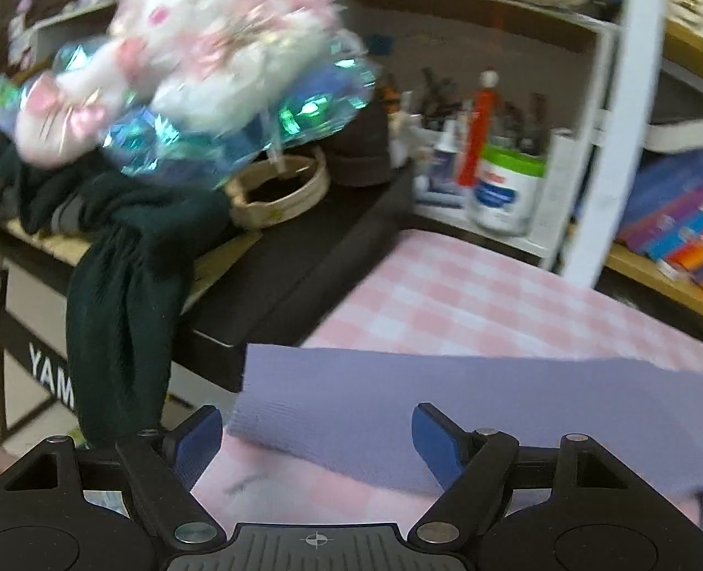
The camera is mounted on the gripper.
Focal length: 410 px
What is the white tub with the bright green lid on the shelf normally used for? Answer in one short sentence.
It is normally used for storing something inside and keeping it covered.
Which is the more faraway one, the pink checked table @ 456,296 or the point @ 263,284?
the pink checked table
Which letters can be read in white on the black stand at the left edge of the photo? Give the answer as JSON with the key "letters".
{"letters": "YAM"}
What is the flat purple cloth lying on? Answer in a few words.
A table with a checked covering
